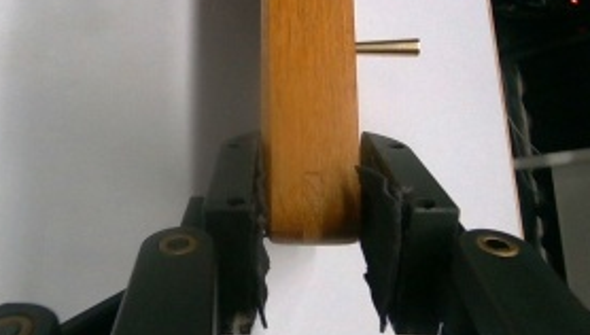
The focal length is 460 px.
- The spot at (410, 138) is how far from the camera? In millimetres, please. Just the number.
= 296
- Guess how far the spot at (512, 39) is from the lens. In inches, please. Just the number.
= 67.4
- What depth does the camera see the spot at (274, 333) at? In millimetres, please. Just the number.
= 201
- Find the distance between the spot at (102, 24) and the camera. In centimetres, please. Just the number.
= 16.2
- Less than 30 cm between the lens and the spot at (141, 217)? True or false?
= true
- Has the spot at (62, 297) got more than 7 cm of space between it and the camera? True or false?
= true
